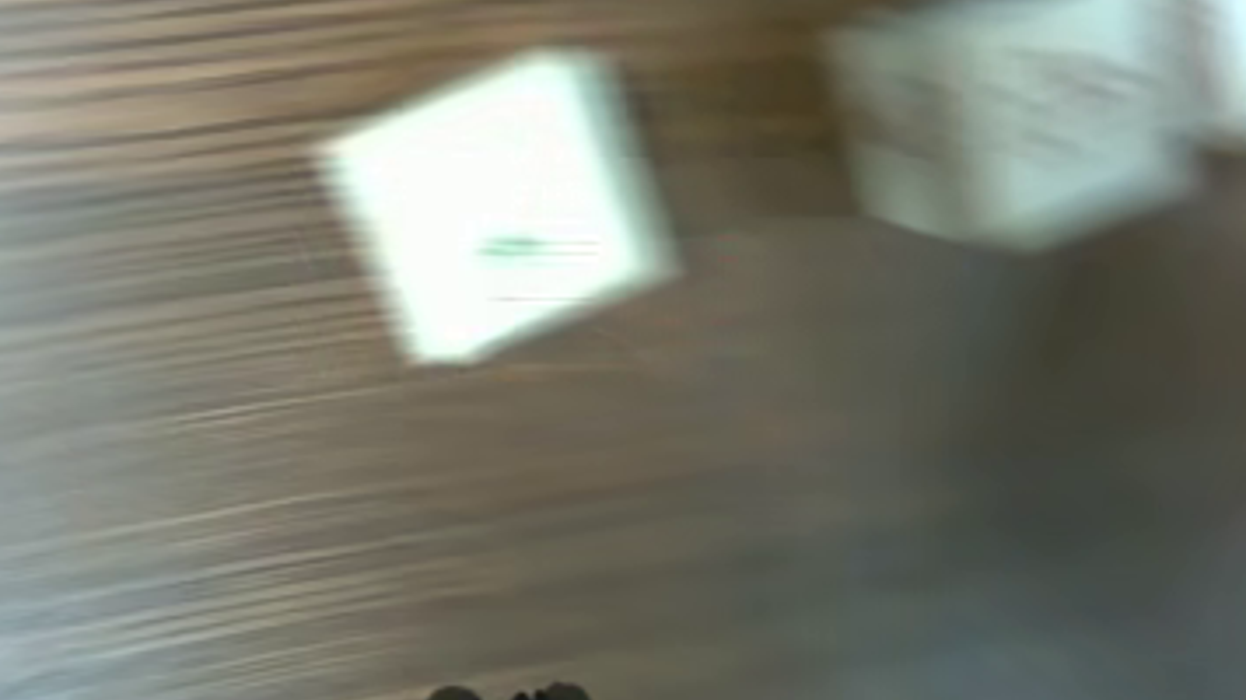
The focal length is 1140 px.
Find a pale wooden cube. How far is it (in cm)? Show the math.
Position in the image: (1016, 145)
Edges: (851, 160), (1162, 76)
Apparent size = sqrt((1162 - 851)^2 + (160 - 76)^2) = 322 px
True size: about 4.3 cm
Depth = focal length * true size / apparent size = 1140 * 4.3 / 322 = 15.2 cm
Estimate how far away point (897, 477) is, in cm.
18.7
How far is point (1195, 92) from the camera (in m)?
0.149
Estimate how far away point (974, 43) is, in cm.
14.1
